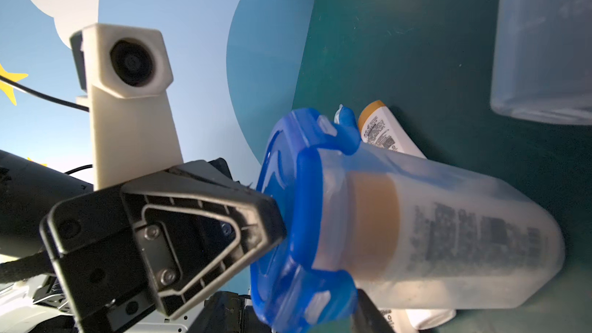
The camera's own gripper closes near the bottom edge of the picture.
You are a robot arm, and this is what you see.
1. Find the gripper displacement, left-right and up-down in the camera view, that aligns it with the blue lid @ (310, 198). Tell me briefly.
Slide 0.9 centimetres to the right and 4.3 centimetres up.
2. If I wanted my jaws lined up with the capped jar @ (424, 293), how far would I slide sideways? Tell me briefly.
Looks like 6.1 centimetres to the right.
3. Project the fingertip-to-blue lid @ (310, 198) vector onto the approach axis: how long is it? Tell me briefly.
0.6 centimetres from the fingertips.
